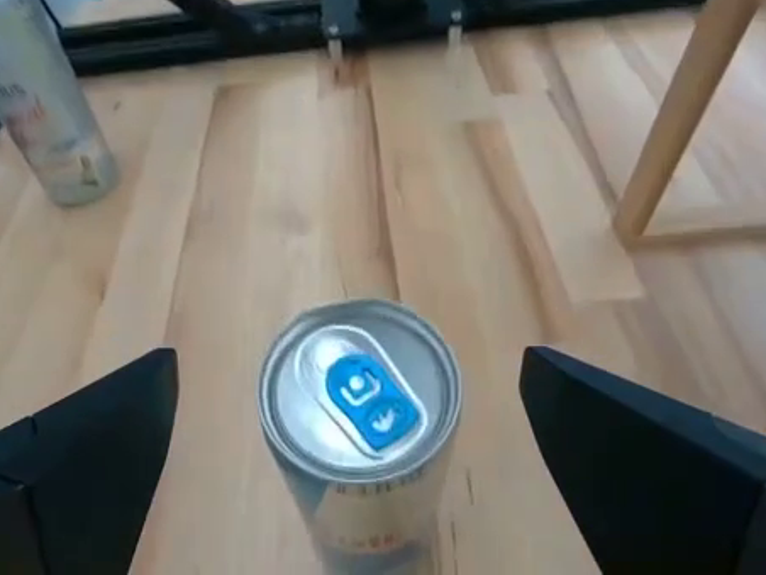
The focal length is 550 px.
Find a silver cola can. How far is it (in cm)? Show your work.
Location: (360, 379)
Edges: (265, 437), (451, 437)
Apparent span = 451 − 265 = 186 px
True span ≈ 4.5 cm
Distance = focal length × true span / apparent span = 550 × 4.5 / 186 = 13.3 cm
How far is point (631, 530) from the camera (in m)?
0.076
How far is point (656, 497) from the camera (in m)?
0.071
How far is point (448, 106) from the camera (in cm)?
43.2
